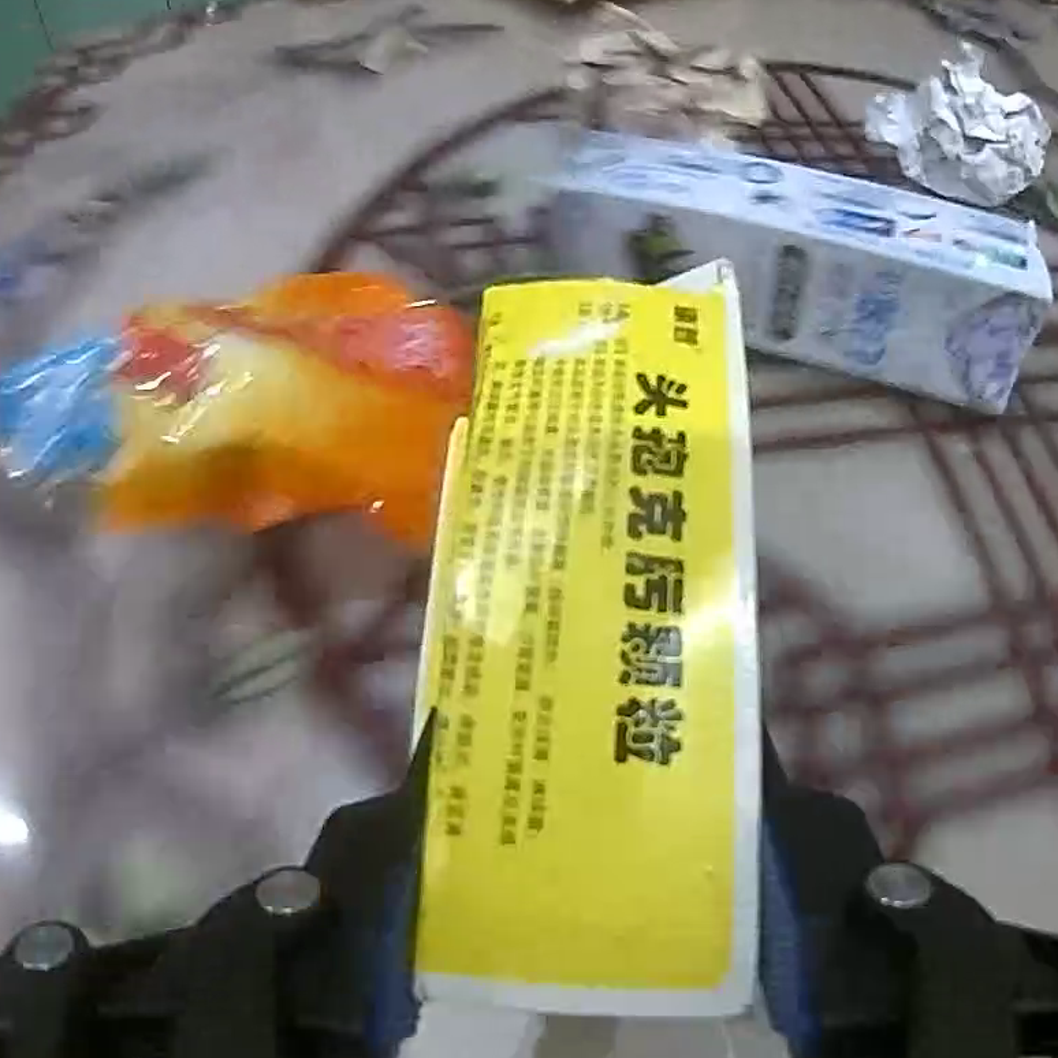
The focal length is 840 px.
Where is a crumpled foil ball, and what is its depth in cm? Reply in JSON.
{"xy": [960, 126], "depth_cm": 28.3}
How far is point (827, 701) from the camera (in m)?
0.193
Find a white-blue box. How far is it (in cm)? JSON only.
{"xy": [823, 276], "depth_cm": 22.6}
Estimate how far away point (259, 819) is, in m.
0.175
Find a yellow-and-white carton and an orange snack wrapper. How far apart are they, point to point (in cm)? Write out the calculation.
Yellow-and-white carton: pixel (604, 618), depth ≈ 10.2 cm
Orange snack wrapper: pixel (276, 413), depth ≈ 18.0 cm
Difference in the image plane ≈ 8.2 cm
Depth difference = 18.0 − 10.2 = 7.8 cm
Straight-line distance = √(difference in the image plane² + depth difference²) = √(8.2² + 7.8²) = 11.3 cm
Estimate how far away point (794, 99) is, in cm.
36.3
